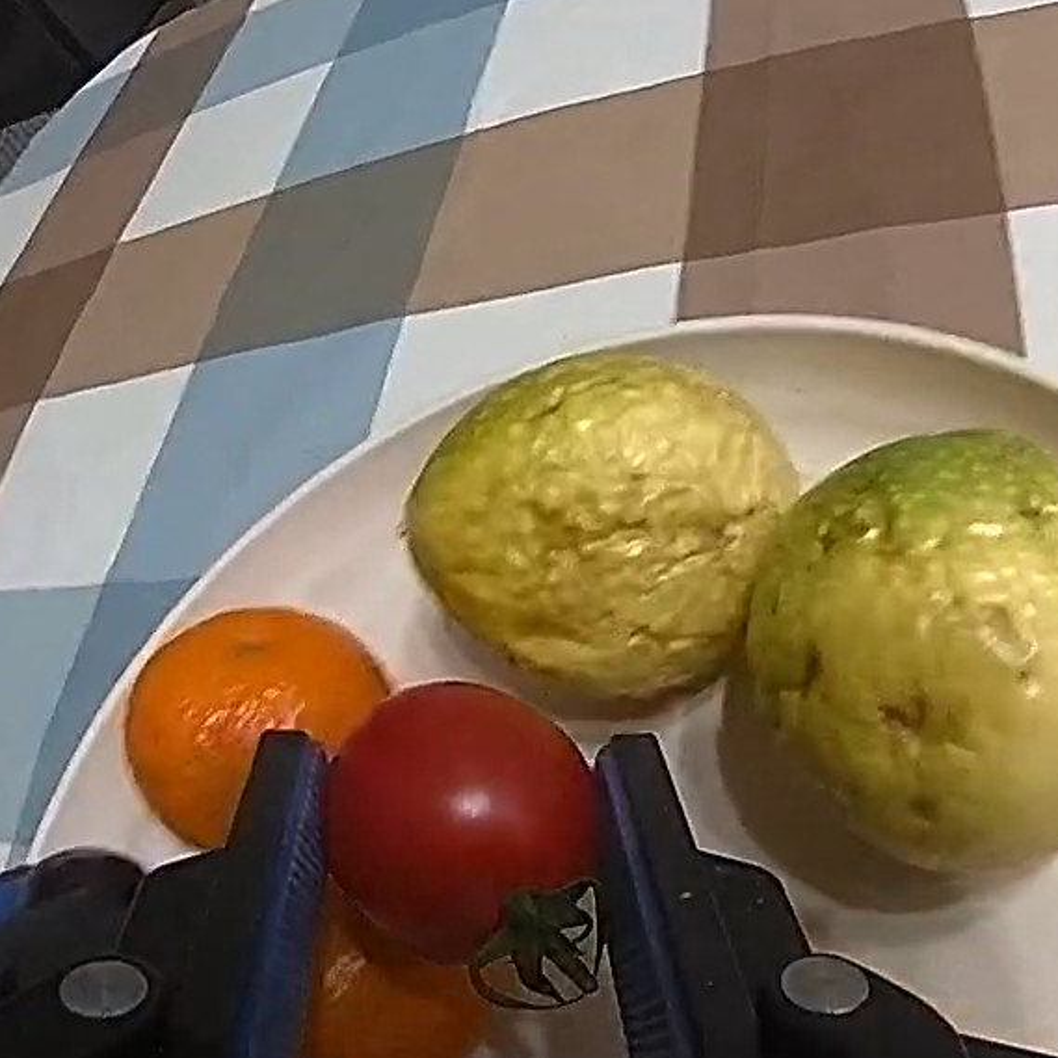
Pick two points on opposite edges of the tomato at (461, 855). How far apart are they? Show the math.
True size ≈ 3.0 cm
Opposite edges: (461, 683), (461, 964)
Apparent size = 964 - 683 = 281 px
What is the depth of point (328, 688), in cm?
16.2
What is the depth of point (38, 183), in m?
0.43
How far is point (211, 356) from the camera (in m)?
0.29
